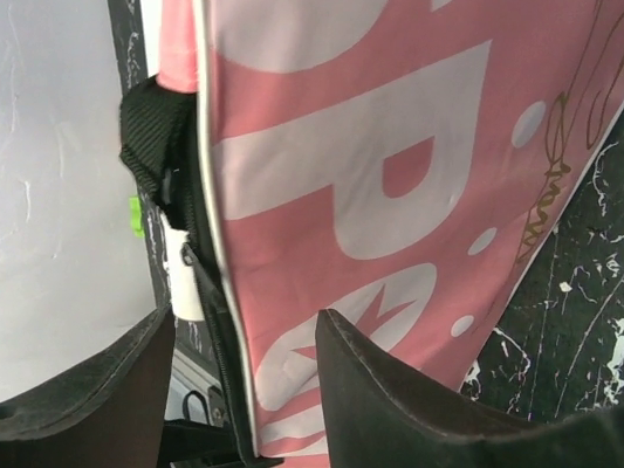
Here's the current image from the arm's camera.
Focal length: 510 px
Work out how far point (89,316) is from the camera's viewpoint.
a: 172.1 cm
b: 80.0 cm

b: 80.0 cm

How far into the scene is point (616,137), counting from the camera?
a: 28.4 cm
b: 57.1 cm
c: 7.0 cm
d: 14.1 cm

a: 28.4 cm

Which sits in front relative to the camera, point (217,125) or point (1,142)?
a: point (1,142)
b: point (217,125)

b: point (217,125)

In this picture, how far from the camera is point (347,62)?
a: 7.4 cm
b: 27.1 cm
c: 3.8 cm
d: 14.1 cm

d: 14.1 cm

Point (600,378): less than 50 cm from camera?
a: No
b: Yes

b: Yes

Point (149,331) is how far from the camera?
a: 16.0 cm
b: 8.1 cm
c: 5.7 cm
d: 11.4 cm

d: 11.4 cm

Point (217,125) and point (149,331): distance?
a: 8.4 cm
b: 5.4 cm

b: 5.4 cm

